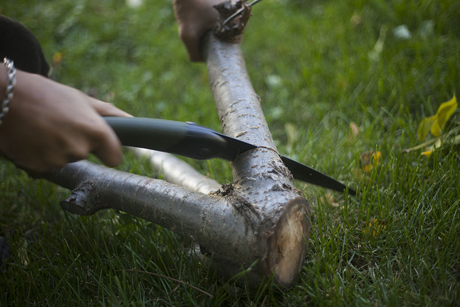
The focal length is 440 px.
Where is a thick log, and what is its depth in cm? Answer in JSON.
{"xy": [226, 213], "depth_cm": 42.7}
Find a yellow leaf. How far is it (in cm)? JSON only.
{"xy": [437, 120], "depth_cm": 55.4}
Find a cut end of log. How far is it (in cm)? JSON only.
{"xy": [289, 243], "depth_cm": 42.3}
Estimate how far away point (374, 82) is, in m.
0.754
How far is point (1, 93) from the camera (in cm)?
34.9
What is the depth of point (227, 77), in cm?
57.4
